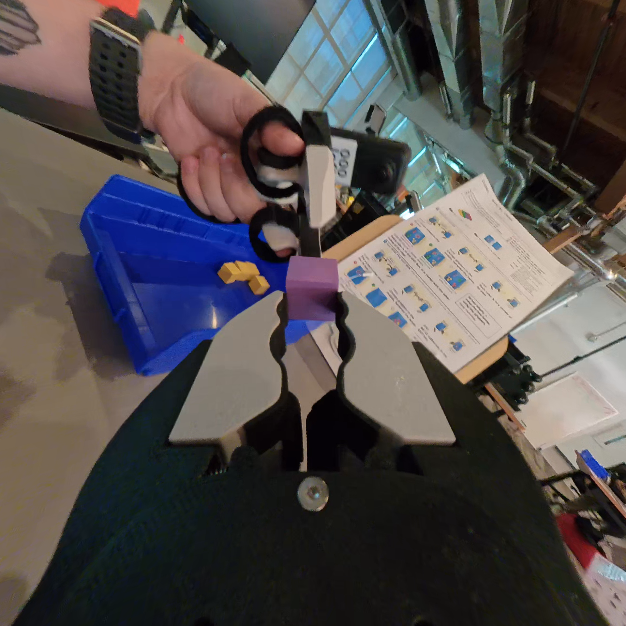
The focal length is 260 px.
Which one is more distant from the lens: the spot at (100, 96) or the spot at (593, 231)? Return JSON. Answer: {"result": "spot at (593, 231)"}
Identify the one closer to the camera: the spot at (6, 294) or the spot at (159, 28). Return JSON. Answer: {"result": "spot at (6, 294)"}
Compute the norm of the vector from the spot at (593, 231) to the spot at (100, 96). In centimeters, please. Return JSON. Answer: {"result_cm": 545}
quick check: the spot at (439, 74) or the spot at (472, 368) closer to cam? Return JSON. Answer: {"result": "spot at (472, 368)"}
What's the distance from my viewpoint to the spot at (533, 463), in centimeters? Return JSON. Answer: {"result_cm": 438}
How distant is the spot at (159, 28) from the spot at (439, 74), in centimeters? Return JSON. Answer: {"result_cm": 434}
